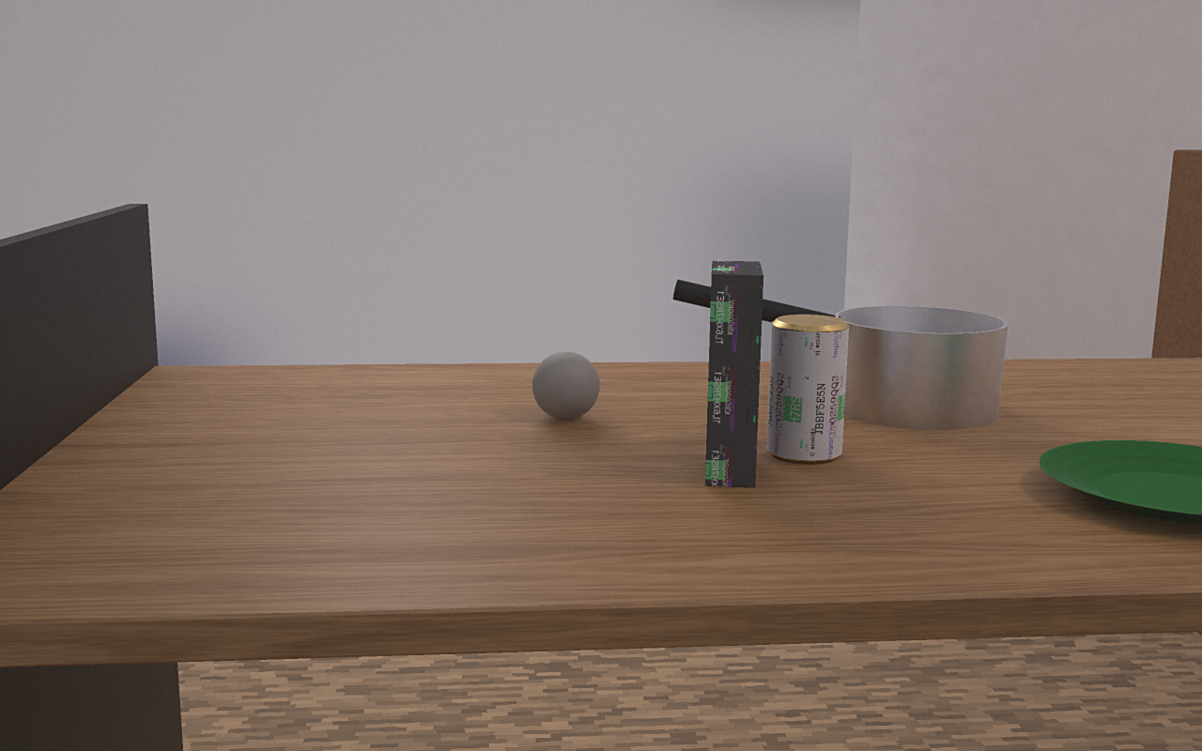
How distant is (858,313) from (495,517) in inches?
21.94

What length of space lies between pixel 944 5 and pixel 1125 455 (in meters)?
4.812

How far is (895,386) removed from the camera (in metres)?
1.196

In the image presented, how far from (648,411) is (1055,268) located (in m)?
4.069

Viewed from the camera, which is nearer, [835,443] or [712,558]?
[712,558]

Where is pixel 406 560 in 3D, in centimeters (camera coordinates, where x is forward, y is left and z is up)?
(83.7, 13.1, -12.5)

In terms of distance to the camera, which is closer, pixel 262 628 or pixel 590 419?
pixel 262 628

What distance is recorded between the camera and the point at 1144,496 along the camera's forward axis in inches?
38.77

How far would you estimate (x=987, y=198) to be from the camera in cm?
526.0

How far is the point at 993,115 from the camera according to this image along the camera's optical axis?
5192 millimetres

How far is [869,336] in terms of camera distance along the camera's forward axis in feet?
3.949

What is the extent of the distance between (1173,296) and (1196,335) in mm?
139

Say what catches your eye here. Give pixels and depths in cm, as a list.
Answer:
- pot (909,362): 118.6 cm
- ball (565,385): 118.5 cm

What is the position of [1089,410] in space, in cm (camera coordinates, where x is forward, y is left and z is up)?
(128.3, -50.5, -3.6)

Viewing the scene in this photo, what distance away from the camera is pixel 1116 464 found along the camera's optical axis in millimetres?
1058

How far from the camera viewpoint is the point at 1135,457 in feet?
3.505

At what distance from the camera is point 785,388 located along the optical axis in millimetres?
1067

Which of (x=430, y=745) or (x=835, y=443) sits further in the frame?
(x=430, y=745)
